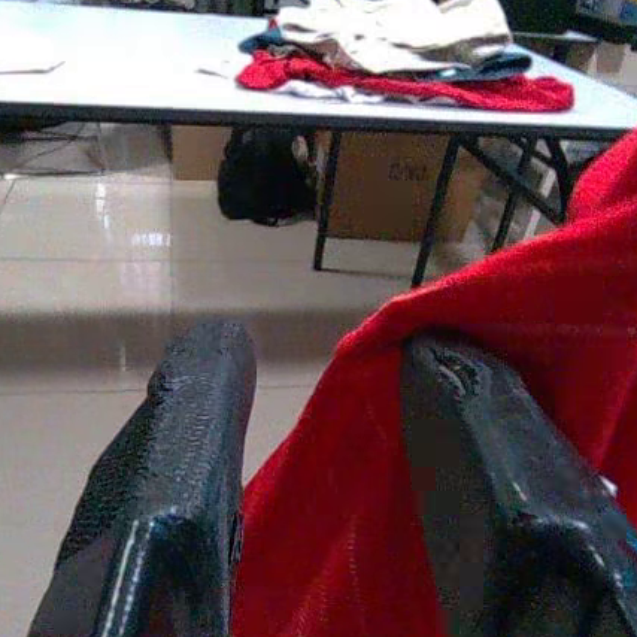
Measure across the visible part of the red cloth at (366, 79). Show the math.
Actual size ≈ 49.9 cm
Edge pixels: (243, 69), (573, 98)
Apparent size = sqrt((573 - 243)^2 + (98 - 69)^2) = 331 px
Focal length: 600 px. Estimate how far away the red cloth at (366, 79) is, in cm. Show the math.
Distance = focal length * actual size / apparent size = 600 * 49.9 / 331 = 90.5 cm
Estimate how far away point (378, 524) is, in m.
0.105
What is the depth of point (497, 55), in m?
0.895
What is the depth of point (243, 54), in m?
0.982
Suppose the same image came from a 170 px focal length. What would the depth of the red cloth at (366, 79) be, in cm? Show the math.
Distance = focal length * actual size / apparent size = 170 * 49.9 / 331 = 25.6 cm
